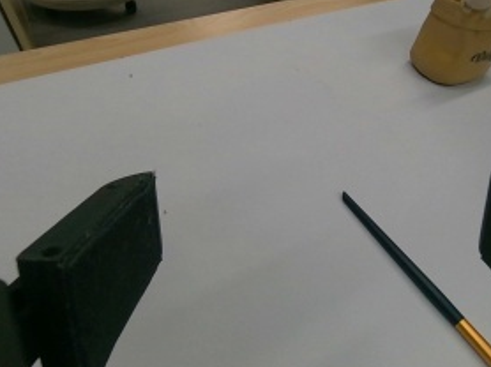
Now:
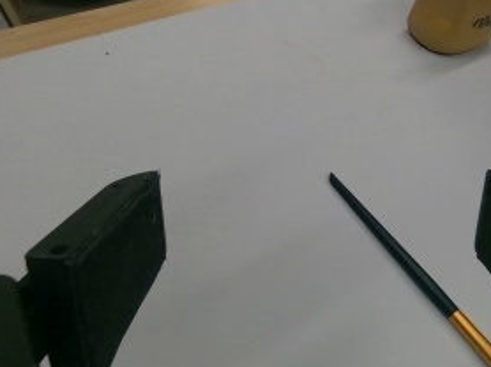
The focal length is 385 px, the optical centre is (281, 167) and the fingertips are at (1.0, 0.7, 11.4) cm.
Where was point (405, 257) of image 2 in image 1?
[413, 267]
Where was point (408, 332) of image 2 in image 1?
[417, 338]
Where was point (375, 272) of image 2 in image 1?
[384, 281]
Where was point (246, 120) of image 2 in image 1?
[258, 139]
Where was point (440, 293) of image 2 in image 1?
[446, 302]
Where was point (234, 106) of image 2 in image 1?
[247, 126]
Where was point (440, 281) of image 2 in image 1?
[446, 291]
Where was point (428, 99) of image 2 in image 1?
[430, 125]
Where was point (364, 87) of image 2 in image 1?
[371, 112]
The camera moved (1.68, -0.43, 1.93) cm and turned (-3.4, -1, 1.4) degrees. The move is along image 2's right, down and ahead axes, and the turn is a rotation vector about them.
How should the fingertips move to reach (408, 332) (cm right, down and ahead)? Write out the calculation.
Match in image 1: (417, 338)
Lens distortion: small
Without the rotation = (417, 338) rotated by (3.4, 1, -1.4) degrees = (425, 309)
Parallax in y = 309 - 332 = -23 px
Pixels from centre = 309 - 167 = 142 px
Depth = (focal length * move down - pixels from centre * move ahead) / parallax = (385 * (-0.43) - 142 * 1.93) / (-23) = (-165.55 - 274.06) / (-23) = -439.61 / (-23) = 19.1 cm
Right of the camera ≈ 6.4 cm
Down from the camera ≈ 8.3 cm
From the fingertips = (right, down, depth) - fingertips = (6.4, 8.3, 19.1) - (1.0, 0.7, 11.4) = (5.4, 7.6, 7.7) cm
Is that point where the fingertips would close? no
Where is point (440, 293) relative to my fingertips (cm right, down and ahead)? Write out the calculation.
Match in image 1: (446, 302)
Lens distortion: small
Without the rotation = (446, 302) rotated by (3.4, 1, -1.4) degrees = (454, 274)
Parallax in y = 274 - 293 = -19 px
Pixels from centre = 274 - 167 = 107 px
Depth = (focal length * move down - pixels from centre * move ahead) / parallax = (385 * (-0.43) - 107 * 1.93) / (-19) = (-165.55 - 206.51) / (-19) = -372.06 / (-19) = 19.6 cm
Right of the camera = (x - centre x) * depth / focal length = (440 - 281) * 19.6 / 385 = 8.1 cm
Down from the camera = (y - centre y) * depth / focal length = (293 - 167) * 19.6 / 385 = 6.4 cm
From the fingertips = (right, down, depth) - fingertips = (8.1, 6.4, 19.6) - (1.0, 0.7, 11.4) = (7.1, 5.7, 8.2) cm
Is that point where the fingertips would close? no
